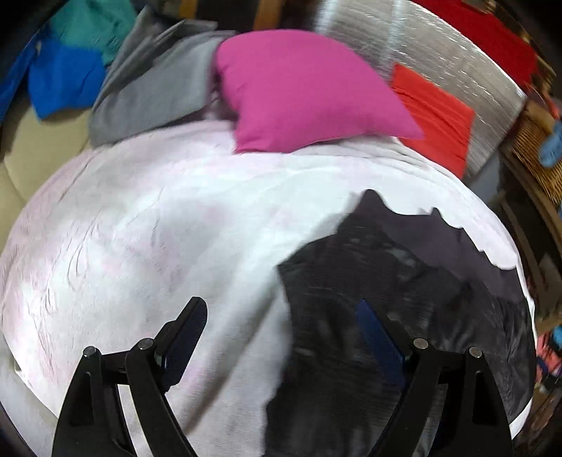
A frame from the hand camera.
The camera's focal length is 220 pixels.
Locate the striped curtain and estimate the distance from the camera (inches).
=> I'd need a view that shows the striped curtain, and this one doesn't.
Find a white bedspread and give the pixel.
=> x=158, y=229
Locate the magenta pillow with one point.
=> x=302, y=88
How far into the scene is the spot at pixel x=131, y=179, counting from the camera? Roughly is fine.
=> The photo places the spot at pixel x=131, y=179 at a depth of 10 inches.
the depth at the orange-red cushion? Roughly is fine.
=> The orange-red cushion lies at roughly 22 inches from the camera.
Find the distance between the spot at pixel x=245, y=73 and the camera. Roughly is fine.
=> From the lens, the spot at pixel x=245, y=73 is about 12 inches away.
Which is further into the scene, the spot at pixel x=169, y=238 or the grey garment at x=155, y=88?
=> Of the spot at pixel x=169, y=238 and the grey garment at x=155, y=88, the more distant from the viewpoint is the grey garment at x=155, y=88.
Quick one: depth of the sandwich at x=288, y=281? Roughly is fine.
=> I can't tell, because I don't see any sandwich.
